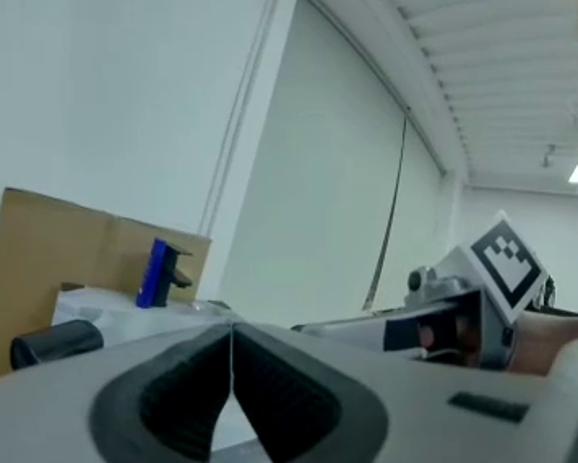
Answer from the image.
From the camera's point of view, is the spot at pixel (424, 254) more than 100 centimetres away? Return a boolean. true
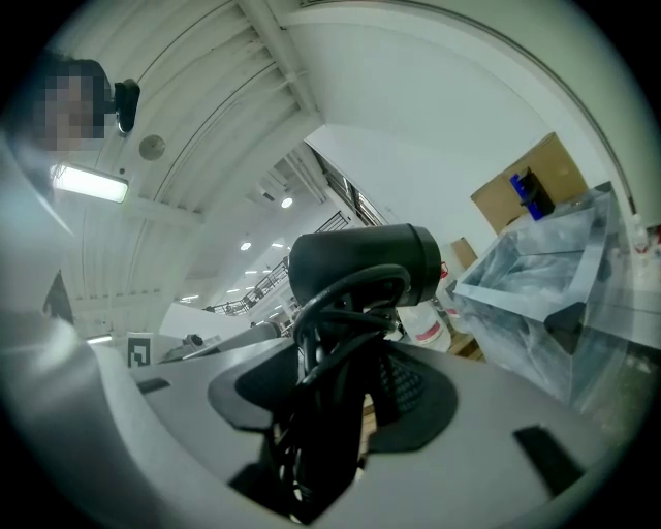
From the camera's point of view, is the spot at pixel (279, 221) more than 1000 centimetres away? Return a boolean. false
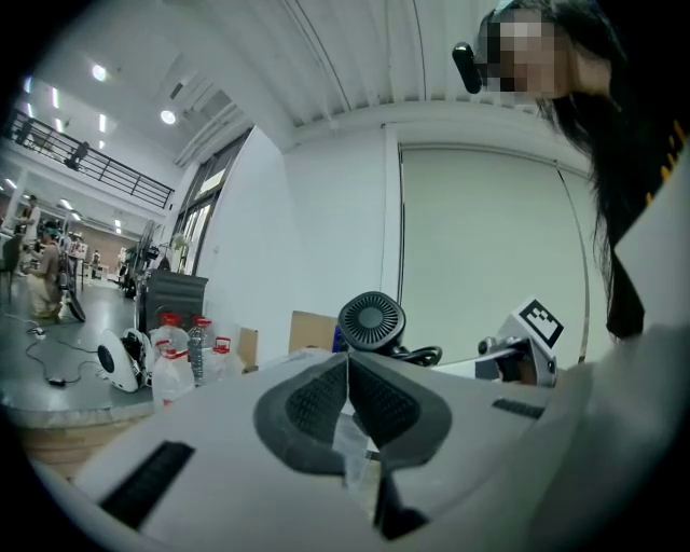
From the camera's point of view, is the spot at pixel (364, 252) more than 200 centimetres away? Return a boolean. false
